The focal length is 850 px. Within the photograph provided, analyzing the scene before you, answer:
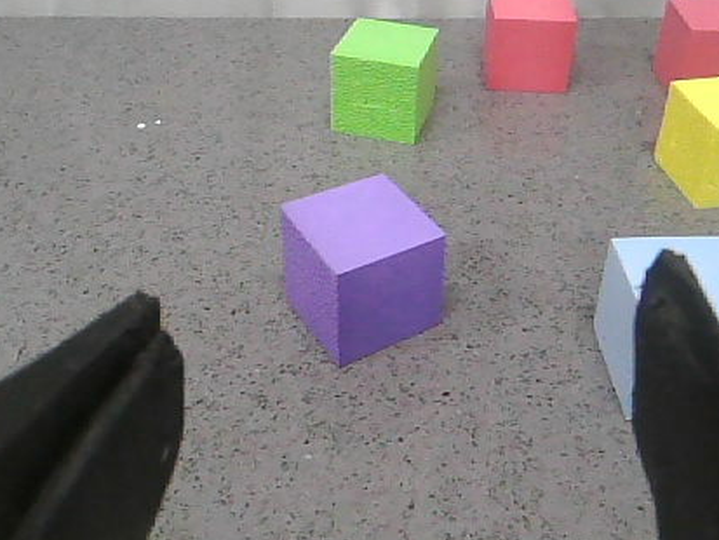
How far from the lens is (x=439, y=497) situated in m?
0.37

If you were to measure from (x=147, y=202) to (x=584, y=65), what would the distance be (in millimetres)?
360

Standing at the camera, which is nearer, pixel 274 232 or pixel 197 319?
pixel 197 319

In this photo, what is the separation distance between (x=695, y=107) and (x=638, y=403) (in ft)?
1.41

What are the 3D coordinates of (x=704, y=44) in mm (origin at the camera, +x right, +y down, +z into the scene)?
(246, -160, 583)

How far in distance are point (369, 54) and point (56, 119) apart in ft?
0.73

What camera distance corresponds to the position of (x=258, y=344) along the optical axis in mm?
434

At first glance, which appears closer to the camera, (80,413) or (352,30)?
(80,413)

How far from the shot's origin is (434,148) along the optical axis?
56.9cm

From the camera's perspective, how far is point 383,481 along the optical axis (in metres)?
0.37

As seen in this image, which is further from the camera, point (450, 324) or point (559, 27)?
point (559, 27)

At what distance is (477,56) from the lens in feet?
2.21

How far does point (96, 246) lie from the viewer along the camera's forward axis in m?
0.49

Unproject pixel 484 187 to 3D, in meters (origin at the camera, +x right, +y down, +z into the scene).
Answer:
(0.079, -0.052, 0.535)

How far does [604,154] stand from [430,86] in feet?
0.42

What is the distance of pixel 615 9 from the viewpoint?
731 millimetres

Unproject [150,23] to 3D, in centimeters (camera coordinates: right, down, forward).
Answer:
(-17.6, -20.7, 71.8)

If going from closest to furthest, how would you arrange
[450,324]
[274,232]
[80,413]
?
[80,413], [450,324], [274,232]

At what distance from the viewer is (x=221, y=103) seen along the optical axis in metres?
0.62

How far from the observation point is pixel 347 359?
16.48 inches

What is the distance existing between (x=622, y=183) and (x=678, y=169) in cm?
3.6

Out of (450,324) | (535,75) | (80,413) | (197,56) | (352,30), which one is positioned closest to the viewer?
(80,413)

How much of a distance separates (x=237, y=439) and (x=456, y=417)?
98 millimetres
